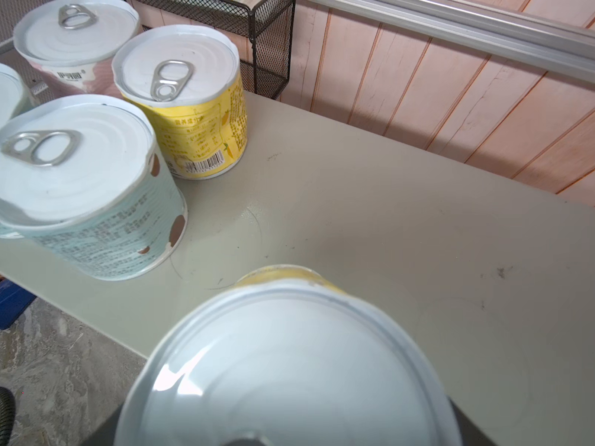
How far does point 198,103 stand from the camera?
0.430ft

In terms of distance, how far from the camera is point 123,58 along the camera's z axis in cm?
14.3

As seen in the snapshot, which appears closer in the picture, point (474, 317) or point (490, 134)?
point (474, 317)

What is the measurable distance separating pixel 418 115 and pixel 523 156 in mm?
166

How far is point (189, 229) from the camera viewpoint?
16.1cm

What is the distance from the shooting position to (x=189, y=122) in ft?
0.450

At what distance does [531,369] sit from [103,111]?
263mm

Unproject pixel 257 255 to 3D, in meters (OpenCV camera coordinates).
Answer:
(-0.027, 0.019, 0.158)

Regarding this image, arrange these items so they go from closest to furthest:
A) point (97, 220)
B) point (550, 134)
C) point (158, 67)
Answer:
point (97, 220)
point (158, 67)
point (550, 134)

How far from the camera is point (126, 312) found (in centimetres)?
13.5

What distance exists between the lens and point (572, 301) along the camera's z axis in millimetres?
168

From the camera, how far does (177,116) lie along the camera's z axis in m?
0.133

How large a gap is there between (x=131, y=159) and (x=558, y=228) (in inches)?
10.86

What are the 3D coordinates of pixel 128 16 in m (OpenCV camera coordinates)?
(-0.116, -0.133, 0.159)

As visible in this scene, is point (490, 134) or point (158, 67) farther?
point (490, 134)

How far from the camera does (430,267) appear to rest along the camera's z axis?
16.8 cm

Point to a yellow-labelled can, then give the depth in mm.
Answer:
[287,362], 60 mm

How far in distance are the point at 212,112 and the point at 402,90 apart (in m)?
0.361
